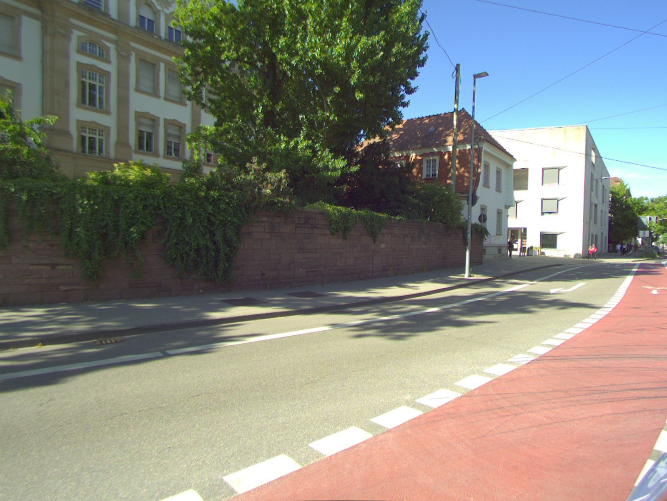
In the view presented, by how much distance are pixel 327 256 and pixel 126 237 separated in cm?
631

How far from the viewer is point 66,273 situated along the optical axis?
9.16m

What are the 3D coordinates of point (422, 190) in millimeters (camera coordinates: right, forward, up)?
(4722, 21795, 3059)

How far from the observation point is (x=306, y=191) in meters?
16.5

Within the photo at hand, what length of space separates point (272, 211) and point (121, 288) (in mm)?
4443

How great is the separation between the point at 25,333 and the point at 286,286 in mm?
6928

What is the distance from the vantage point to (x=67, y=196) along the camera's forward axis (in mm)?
8980

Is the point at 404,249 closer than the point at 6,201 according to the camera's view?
No

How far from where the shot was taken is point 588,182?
140ft

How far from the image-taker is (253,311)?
898 centimetres

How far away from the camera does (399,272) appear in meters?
17.7

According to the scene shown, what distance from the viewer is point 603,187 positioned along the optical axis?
54.7 meters

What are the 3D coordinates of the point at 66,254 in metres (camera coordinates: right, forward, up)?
(-5.75, 9.10, -0.08)

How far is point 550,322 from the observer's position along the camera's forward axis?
8.22 meters

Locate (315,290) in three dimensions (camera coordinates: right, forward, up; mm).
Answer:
(-513, 12079, -1118)

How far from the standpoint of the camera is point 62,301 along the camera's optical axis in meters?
9.10

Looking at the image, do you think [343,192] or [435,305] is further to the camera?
[343,192]

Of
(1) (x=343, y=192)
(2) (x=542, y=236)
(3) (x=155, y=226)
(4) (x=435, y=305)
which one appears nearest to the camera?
(3) (x=155, y=226)

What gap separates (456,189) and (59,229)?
21324 millimetres

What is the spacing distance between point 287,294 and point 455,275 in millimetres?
9173

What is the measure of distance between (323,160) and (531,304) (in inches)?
340

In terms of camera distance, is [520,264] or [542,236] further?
[542,236]

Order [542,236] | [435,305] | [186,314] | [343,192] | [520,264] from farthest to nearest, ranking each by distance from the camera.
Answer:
[542,236]
[520,264]
[343,192]
[435,305]
[186,314]
